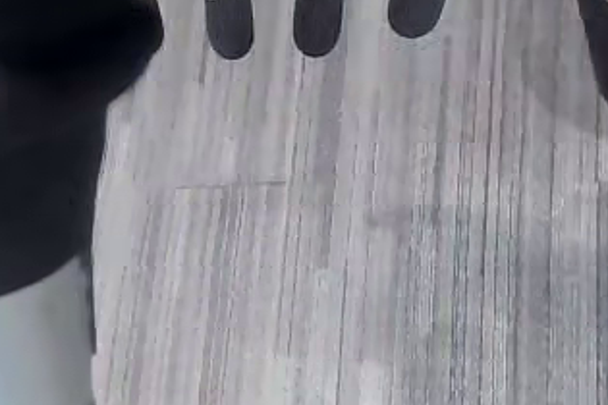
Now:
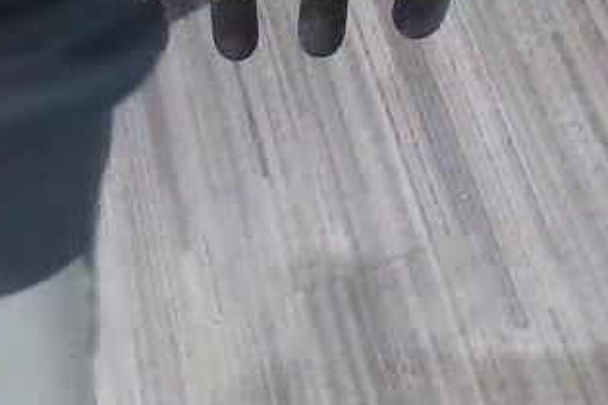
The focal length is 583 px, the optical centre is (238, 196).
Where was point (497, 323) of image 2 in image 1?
[308, 256]
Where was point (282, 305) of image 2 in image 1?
[175, 194]
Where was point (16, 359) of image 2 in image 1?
on the gripper
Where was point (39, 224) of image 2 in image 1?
on the gripper
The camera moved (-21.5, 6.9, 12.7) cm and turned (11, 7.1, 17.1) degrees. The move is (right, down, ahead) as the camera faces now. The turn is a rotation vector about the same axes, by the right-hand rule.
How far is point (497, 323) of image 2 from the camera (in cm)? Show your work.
In image 1: (308, 256)
Lens distortion: small
Corrected for the turn = (308, 256) rotated by (-11, -7.1, -17.1) degrees = (269, 357)
Shift in x = 269 - 497 = -228 px
Pixels from centre = 269 - 238 = 31 px
Depth = (focal length * move right - pixels from centre * move ahead) / shift = (583 * (-21.5) - 31 * 12.7) / (-228) = (-12534.5 - 393.7) / (-228) = -12928.2 / (-228) = 56.7 cm
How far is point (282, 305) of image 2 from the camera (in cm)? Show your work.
In image 1: (175, 194)
Lens distortion: small
Corrected for the turn = (175, 194) rotated by (-11, -7.1, -17.1) degrees = (119, 338)
Shift in x = 119 - 282 = -163 px
Pixels from centre = 119 - 238 = -119 px
Depth = (focal length * move right - pixels from centre * move ahead) / shift = (583 * (-21.5) - (-119) * 12.7) / (-163) = (-12534.5 - (-1511.3)) / (-163) = -11023.2 / (-163) = 67.6 cm
